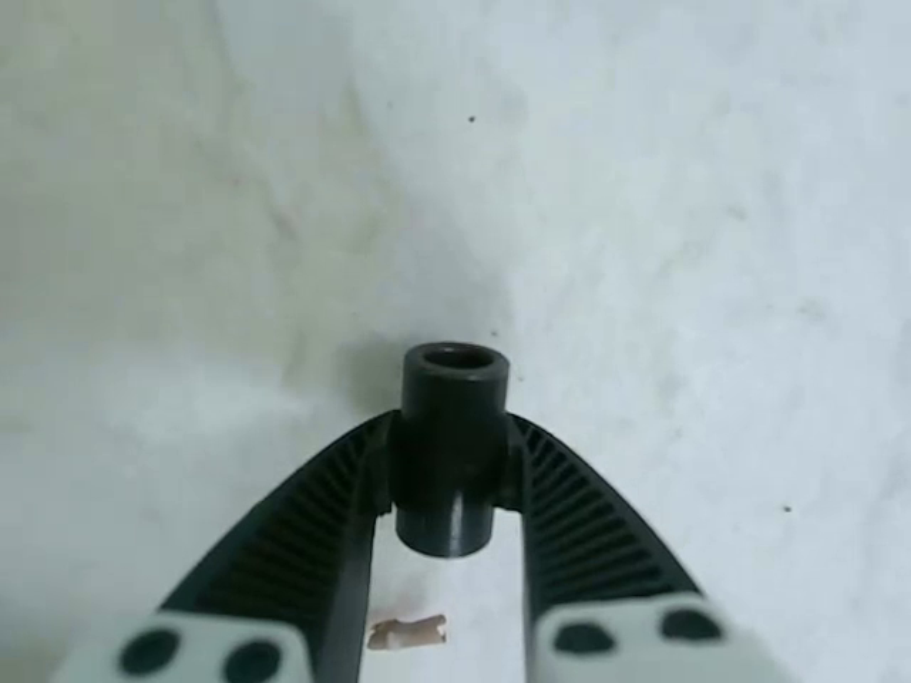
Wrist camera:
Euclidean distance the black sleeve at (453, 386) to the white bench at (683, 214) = 5.4 centimetres
